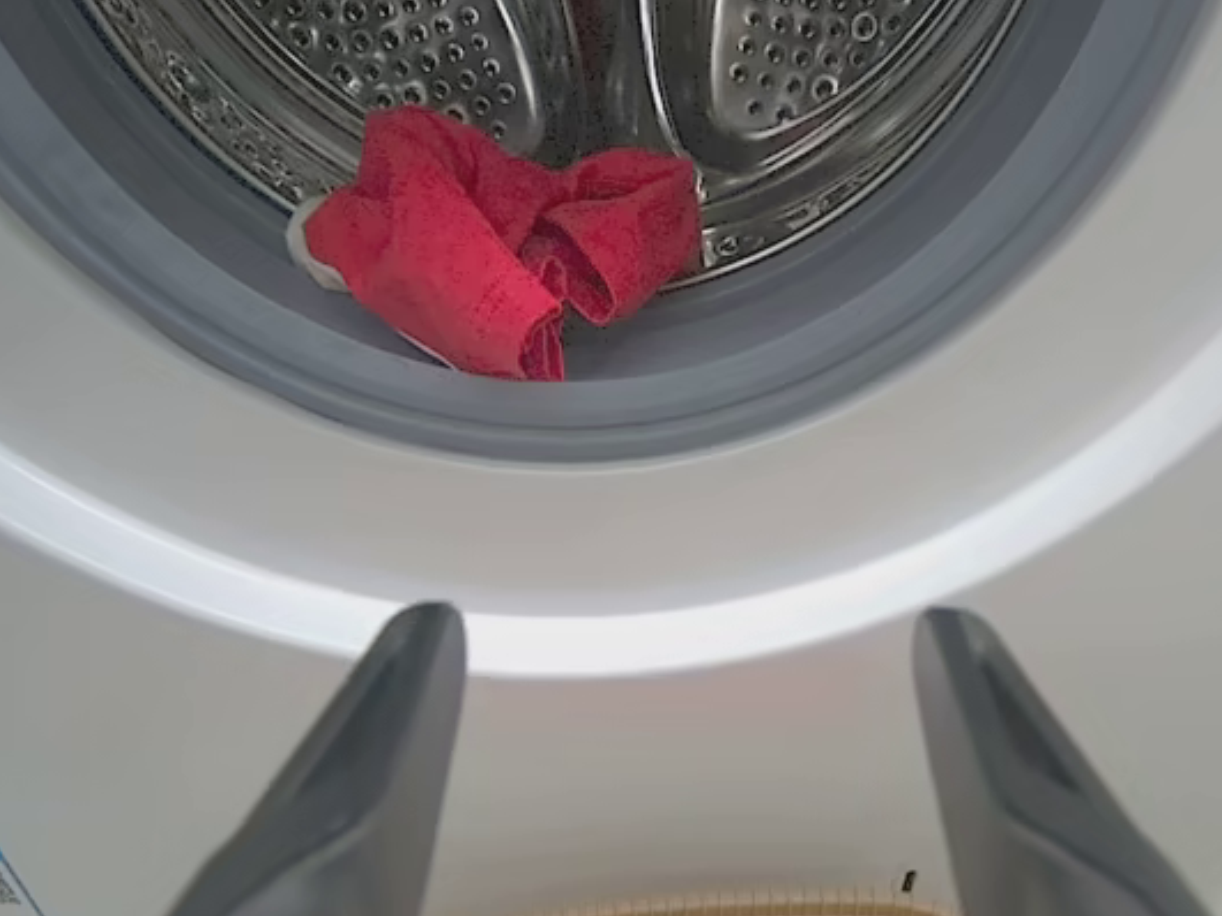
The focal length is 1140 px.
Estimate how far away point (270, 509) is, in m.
0.34
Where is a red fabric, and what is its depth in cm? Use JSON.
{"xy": [470, 240], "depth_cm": 30.5}
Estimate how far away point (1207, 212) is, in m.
0.30
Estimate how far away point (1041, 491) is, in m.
0.34
